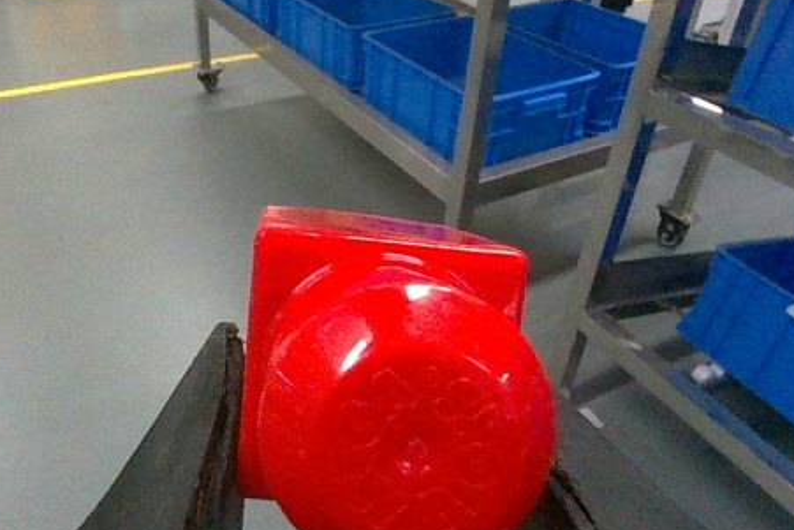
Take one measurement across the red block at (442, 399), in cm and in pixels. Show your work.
True size ≈ 3.2 cm
Edges: (244, 384), (553, 408)
Size in the image = √((553 − 244)² + (408 − 384)²) = 310 px
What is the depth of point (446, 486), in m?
0.063
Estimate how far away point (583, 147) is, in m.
1.494
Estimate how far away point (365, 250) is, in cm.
7.7
